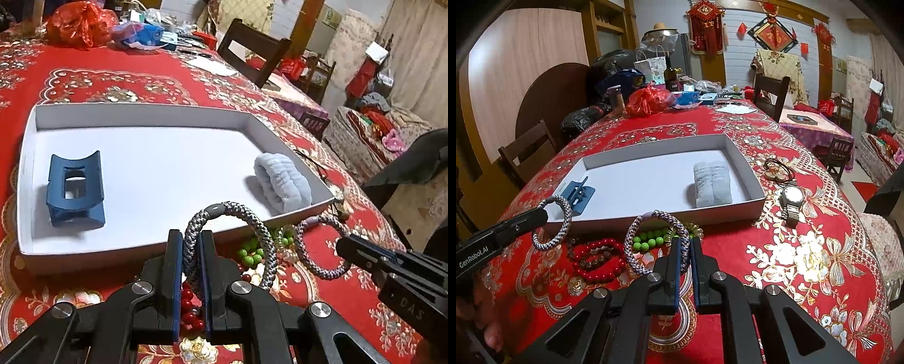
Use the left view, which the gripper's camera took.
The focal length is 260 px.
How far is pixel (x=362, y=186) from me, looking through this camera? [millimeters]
Close to 1148 millimeters.
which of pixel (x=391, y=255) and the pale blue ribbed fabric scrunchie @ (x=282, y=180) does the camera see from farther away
The pale blue ribbed fabric scrunchie @ (x=282, y=180) is the farther one.
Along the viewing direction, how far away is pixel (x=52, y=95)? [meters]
The camera is 0.329 meters from pixel (x=52, y=95).
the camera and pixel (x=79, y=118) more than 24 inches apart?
no
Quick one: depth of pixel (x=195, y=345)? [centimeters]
15.8 centimeters, roughly.
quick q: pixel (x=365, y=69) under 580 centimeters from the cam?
yes
